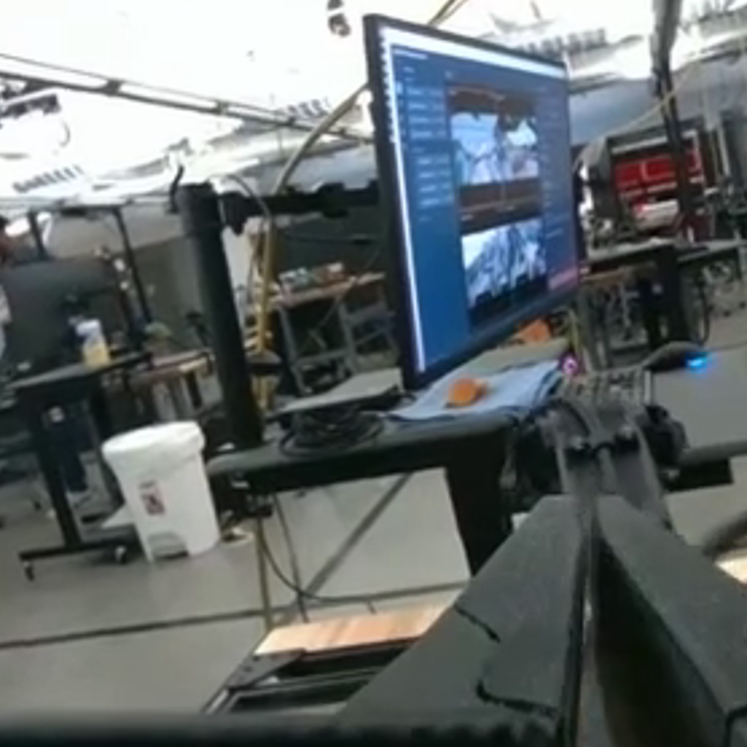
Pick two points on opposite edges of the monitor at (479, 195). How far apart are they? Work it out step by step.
Real span ≈ 41.6 cm
Edges: (464, 38), (494, 345)
Apparent span = √((494 - 464)² + (345 - 38)²) = 308 px
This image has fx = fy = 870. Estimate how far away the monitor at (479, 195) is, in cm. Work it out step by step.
Distance = focal length · real span / apparent span = 870 · 41.6 / 308 = 117.5 cm
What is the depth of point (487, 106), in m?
1.222
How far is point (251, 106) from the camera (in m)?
5.019
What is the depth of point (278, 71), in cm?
489.8
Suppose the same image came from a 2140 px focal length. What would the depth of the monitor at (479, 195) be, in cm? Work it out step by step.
Distance = focal length · real span / apparent span = 2140 · 41.6 / 308 = 289.0 cm
